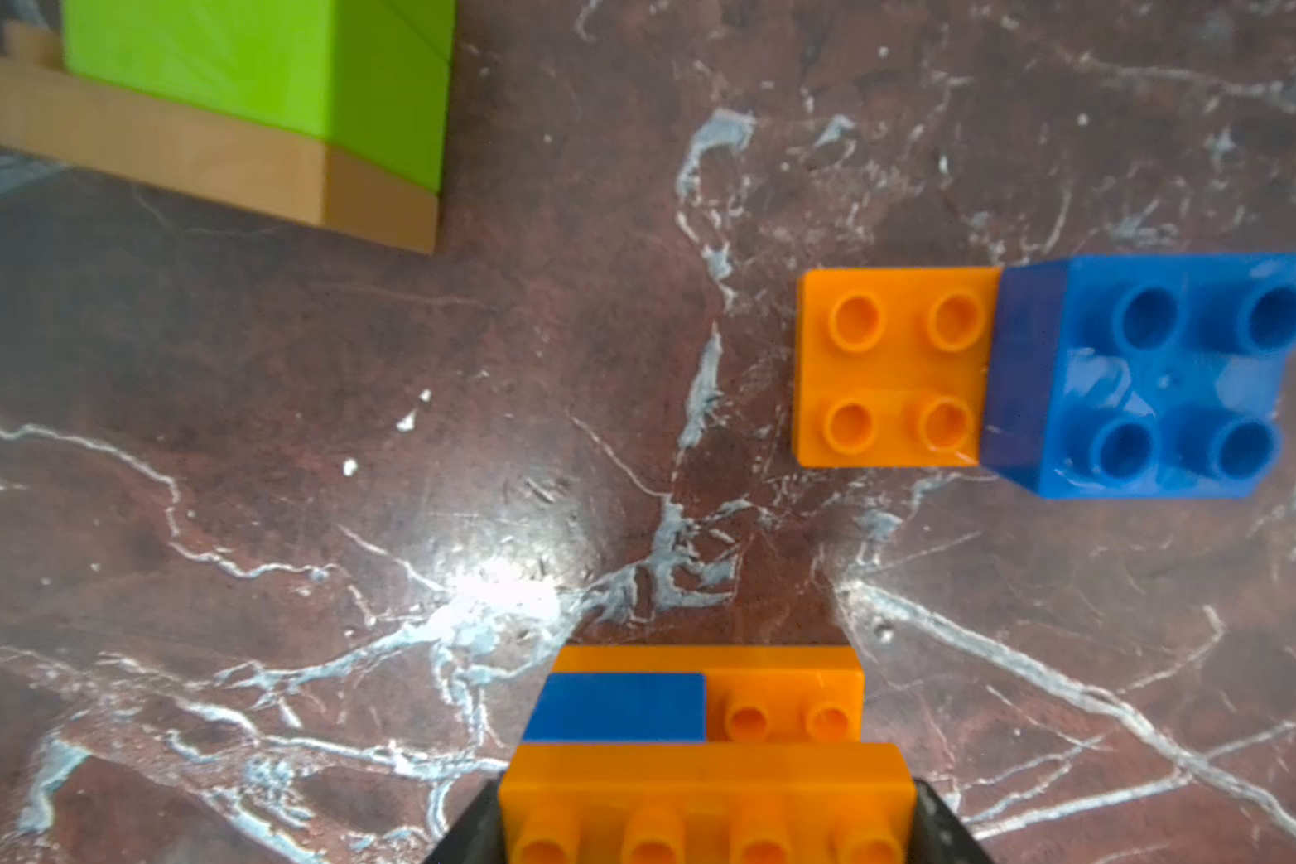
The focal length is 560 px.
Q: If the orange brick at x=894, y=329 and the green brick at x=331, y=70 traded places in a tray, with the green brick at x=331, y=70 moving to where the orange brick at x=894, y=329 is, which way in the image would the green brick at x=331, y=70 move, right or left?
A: Right.
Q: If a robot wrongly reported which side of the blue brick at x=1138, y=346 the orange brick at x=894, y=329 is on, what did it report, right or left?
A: Right.
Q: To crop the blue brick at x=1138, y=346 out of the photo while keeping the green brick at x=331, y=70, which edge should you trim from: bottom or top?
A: Bottom.
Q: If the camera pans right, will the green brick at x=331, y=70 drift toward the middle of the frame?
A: No.
